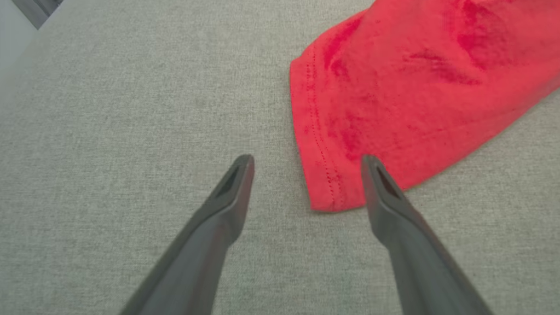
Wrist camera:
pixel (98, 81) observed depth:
21.0 cm
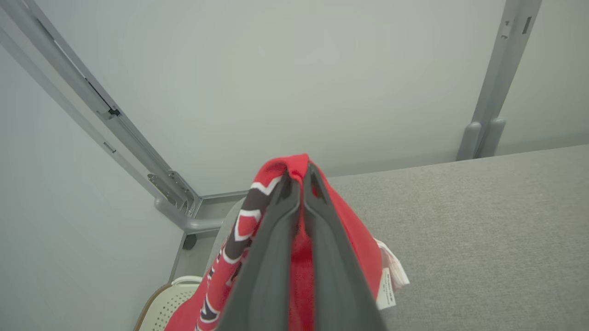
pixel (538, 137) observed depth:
62.6 cm
